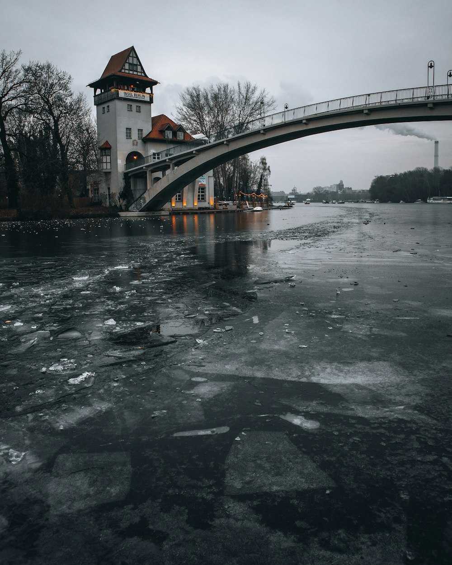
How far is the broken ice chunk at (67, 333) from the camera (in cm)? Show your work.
Endpoints: (57, 336), (81, 334)
True size ≈ 25.1 cm
Apparent size = √((81 - 57)² + (336 - 334)²) = 24 px
Focal length ≈ 450 px
Depth = focal length · true size / apparent size = 450 · 25.1 / 24 = 470.6 cm
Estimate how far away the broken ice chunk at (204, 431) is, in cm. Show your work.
Endpoints: (173, 436), (229, 429)
True size ≈ 33.1 cm
Apparent size = √((229 - 173)² + (436 - 429)²) = 56 px
Depth = focal length · true size / apparent size = 450 · 33.1 / 56 = 266.0 cm
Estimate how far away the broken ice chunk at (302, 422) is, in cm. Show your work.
Endpoints: (279, 415), (318, 428)
True size ≈ 24.4 cm
Apparent size = √((318 - 279)² + (428 - 415)²) = 41 px
Depth = focal length · true size / apparent size = 450 · 24.4 / 41 = 267.8 cm
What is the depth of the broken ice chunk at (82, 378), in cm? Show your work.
Endpoints: (69, 383), (94, 372)
True size ≈ 21.1 cm
Apparent size = √((94 - 69)² + (383 - 372)²) = 27 px
Depth = focal length · true size / apparent size = 450 · 21.1 / 27 = 351.7 cm
